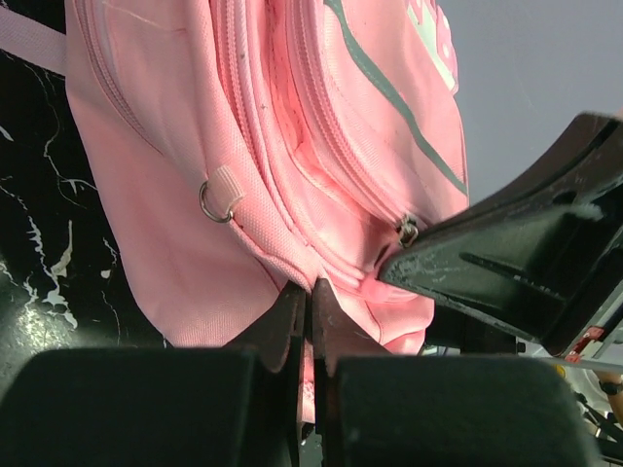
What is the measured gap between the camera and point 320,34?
129 mm

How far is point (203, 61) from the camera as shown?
0.122m

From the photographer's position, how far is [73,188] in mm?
230

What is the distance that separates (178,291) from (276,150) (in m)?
0.084

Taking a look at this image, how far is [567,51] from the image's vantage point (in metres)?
0.611

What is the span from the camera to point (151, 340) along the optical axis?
26.5 cm

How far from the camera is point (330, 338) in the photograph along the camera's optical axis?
0.085m

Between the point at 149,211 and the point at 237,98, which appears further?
the point at 149,211

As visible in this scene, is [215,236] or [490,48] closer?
[215,236]

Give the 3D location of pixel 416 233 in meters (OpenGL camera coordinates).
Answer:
(0.047, 0.001, -0.173)

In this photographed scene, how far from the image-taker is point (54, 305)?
8.65 inches

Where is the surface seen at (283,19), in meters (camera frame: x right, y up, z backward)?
(-0.010, 0.074, -0.129)

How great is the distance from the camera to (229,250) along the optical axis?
0.482ft

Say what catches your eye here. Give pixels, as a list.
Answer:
- small metal D-ring (215, 203)

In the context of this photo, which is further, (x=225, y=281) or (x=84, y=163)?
(x=84, y=163)

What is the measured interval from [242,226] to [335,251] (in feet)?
0.135

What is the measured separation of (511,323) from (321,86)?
13.6cm

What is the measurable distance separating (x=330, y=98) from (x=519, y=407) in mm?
119
